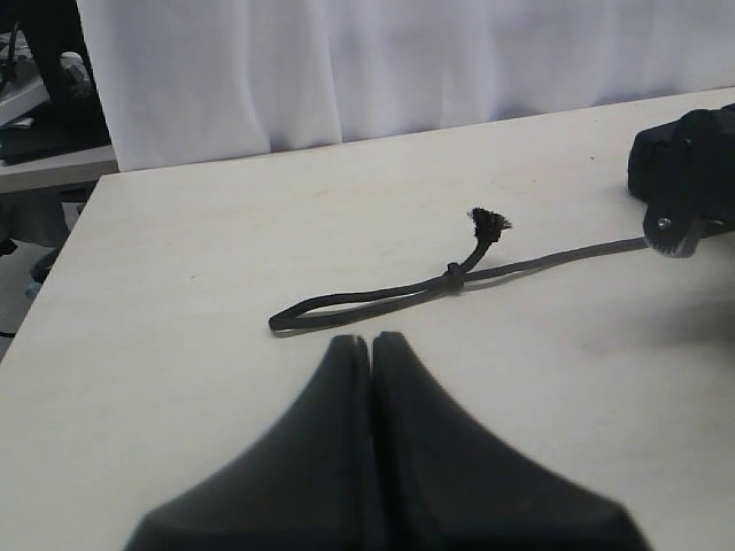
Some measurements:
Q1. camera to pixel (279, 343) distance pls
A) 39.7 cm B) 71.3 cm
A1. A)

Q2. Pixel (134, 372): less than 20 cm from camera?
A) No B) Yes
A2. A)

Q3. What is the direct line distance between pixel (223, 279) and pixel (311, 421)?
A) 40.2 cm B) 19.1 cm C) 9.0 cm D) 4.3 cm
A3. A)

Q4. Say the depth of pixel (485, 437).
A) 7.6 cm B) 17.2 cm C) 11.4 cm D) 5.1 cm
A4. A)

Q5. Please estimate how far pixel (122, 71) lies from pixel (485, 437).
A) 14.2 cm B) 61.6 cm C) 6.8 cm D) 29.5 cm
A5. B)

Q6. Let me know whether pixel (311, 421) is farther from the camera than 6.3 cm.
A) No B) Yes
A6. B)

